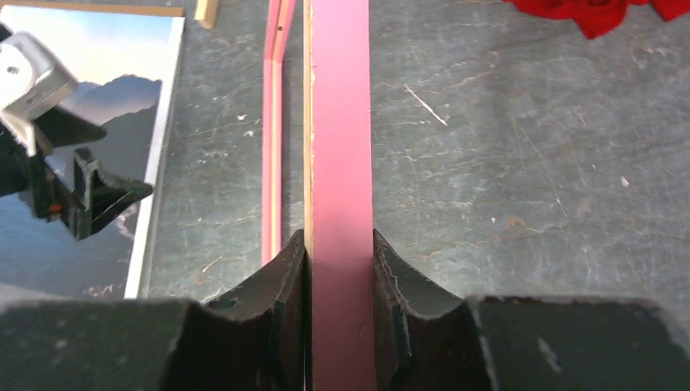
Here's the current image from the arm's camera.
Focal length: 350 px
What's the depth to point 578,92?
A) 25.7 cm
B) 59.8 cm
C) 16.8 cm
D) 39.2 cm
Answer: D)
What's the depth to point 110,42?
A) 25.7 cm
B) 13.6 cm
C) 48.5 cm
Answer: C)
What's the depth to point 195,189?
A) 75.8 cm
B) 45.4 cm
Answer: B)
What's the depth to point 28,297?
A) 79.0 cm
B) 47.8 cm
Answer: B)
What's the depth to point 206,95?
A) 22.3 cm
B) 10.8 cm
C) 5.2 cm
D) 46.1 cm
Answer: D)
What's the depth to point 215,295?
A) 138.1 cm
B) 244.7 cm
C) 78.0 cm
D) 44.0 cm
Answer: D)
